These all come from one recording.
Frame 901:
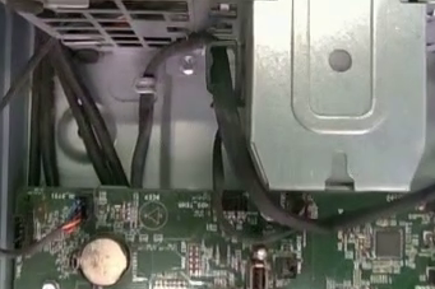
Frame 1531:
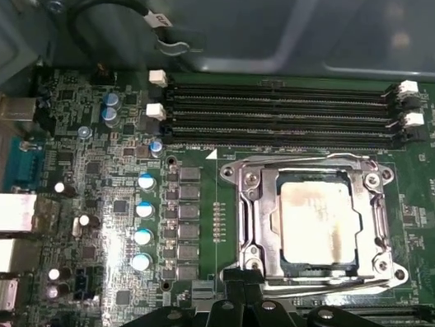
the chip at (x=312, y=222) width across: 4 centimeters
